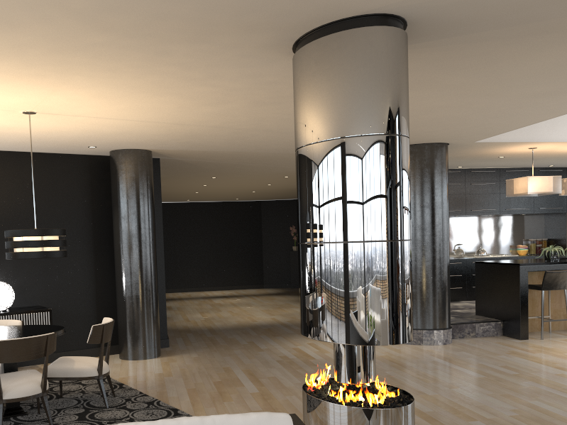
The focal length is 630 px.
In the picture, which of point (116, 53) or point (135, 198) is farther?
point (135, 198)

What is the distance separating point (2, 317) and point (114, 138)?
2.46m

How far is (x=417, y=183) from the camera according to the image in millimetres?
8640

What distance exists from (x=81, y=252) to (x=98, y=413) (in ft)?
10.9

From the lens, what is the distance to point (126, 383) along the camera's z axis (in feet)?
21.7

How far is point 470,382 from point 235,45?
13.7 ft

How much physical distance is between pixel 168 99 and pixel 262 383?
304 centimetres

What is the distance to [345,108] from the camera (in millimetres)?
3629

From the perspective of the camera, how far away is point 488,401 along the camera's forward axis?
554 centimetres

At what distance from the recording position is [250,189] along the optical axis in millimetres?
15072

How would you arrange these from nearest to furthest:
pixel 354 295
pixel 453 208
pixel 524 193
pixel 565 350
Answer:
1. pixel 354 295
2. pixel 565 350
3. pixel 524 193
4. pixel 453 208

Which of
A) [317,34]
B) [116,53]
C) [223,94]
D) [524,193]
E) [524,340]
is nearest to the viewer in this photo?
[317,34]

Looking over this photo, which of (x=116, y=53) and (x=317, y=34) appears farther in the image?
(x=116, y=53)

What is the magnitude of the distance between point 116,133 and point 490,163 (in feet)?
23.3

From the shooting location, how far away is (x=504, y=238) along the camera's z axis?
12975 millimetres

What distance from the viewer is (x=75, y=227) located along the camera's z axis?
8258mm

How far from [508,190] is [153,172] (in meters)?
5.28

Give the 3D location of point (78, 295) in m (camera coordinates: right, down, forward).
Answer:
(-2.74, 1.10, 8.22)

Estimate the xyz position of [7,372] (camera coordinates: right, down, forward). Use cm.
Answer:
(-245, 141, 536)

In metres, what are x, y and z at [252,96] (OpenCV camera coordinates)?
(-0.27, -0.98, 5.47)

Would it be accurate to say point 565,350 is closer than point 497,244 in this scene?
Yes

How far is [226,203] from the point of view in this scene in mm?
19308

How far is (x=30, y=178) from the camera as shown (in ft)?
26.1
